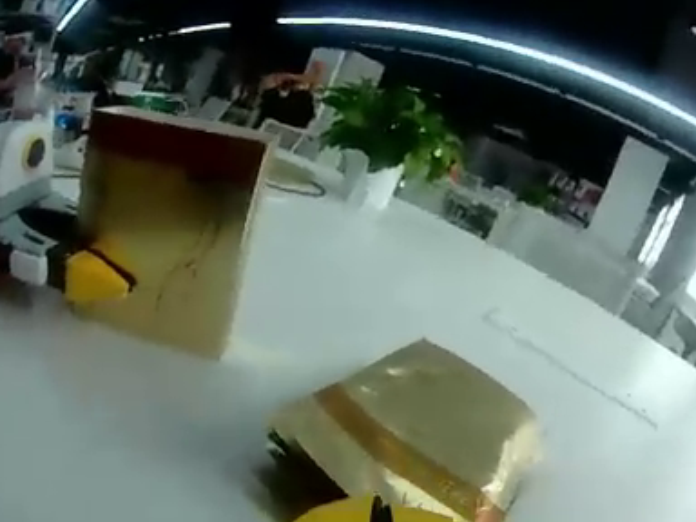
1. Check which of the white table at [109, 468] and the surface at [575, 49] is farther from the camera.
It would be the surface at [575, 49].
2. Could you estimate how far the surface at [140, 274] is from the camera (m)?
It's roughly 0.233 meters from the lens.
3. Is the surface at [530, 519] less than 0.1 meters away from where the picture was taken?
no
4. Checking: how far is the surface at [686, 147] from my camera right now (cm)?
335.7 centimeters or so.
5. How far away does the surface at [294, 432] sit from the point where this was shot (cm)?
Looks like 17.5 centimeters.
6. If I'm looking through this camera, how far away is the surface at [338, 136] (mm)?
Roughly 882 millimeters from the viewpoint.
